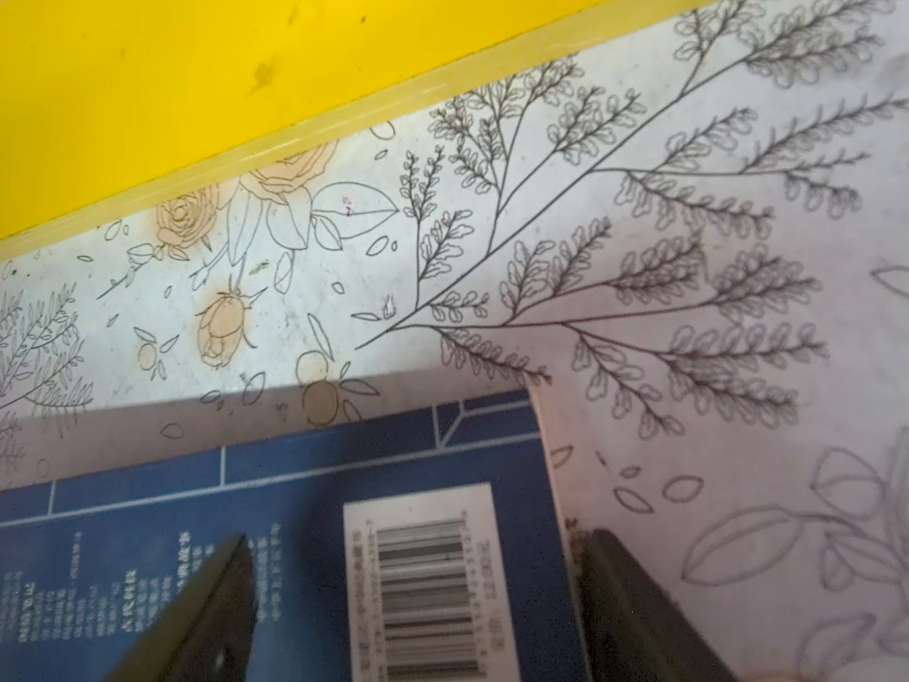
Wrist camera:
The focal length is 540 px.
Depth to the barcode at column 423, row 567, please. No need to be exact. The barcode at column 423, row 567 sits about 0.10 metres away.
